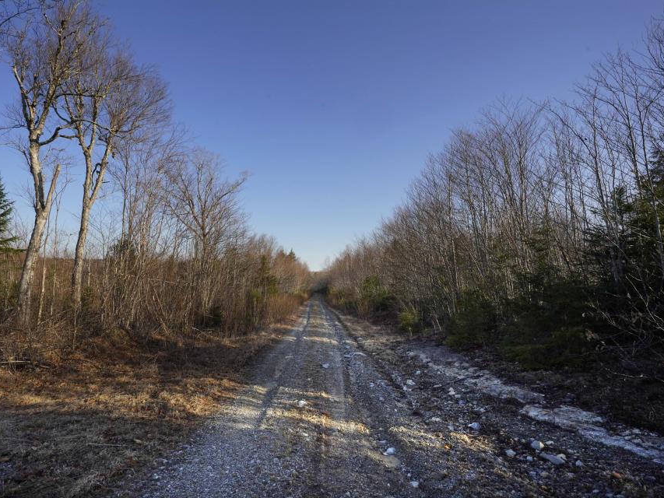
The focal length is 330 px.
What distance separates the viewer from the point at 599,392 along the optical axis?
18.7ft

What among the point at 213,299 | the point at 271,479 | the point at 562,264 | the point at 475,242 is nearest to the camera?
the point at 271,479

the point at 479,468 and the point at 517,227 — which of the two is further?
the point at 517,227

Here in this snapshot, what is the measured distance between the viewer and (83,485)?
3156mm

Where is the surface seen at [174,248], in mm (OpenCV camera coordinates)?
(-6368, -5, 13134)

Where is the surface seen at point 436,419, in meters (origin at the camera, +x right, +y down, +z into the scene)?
(1.77, 2.90, 5.71)

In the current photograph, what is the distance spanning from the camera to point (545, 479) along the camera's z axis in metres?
3.70

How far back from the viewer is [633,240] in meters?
6.65

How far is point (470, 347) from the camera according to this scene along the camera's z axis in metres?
11.2

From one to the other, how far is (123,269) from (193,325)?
466 cm

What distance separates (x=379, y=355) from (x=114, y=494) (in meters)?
9.91

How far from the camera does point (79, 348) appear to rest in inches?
326

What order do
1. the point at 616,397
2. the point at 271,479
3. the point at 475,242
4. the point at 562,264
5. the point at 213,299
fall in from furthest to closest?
the point at 213,299 → the point at 475,242 → the point at 562,264 → the point at 616,397 → the point at 271,479

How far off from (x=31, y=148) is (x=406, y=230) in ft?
53.6

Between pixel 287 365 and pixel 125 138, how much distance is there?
32.6 ft

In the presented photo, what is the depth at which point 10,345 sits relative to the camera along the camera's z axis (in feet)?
21.5

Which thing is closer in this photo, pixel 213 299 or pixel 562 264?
pixel 562 264

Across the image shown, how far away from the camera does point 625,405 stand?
5.07 m

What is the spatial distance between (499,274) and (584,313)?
5.95 metres

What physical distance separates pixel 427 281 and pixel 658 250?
11.5m

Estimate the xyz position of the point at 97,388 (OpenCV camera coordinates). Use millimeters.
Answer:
(-4622, 2757, 6346)

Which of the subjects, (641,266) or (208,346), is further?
(208,346)

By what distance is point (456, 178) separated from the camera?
14.6 meters
